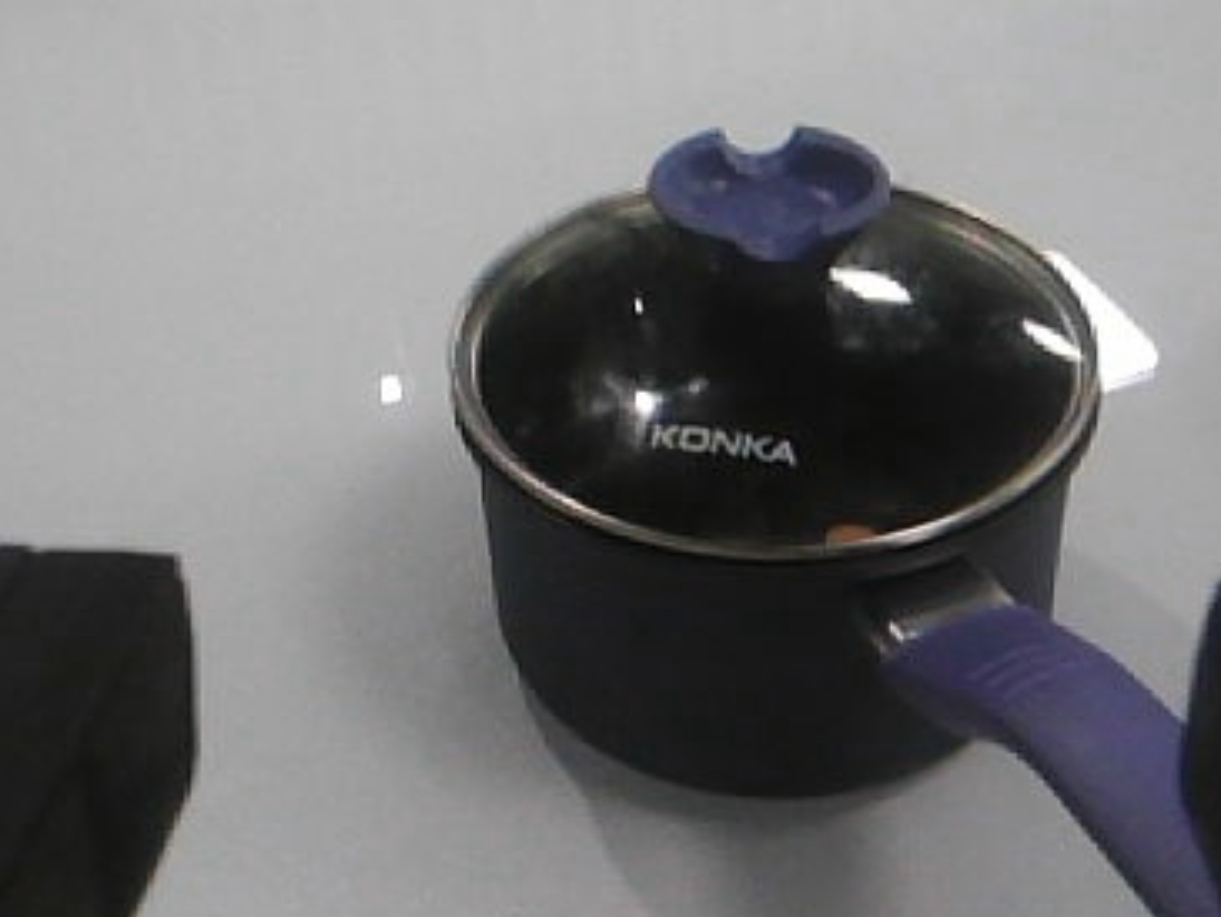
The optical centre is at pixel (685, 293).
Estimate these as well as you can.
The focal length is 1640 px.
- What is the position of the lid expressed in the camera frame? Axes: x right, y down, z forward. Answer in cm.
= [2.2, 1.5, 40.4]
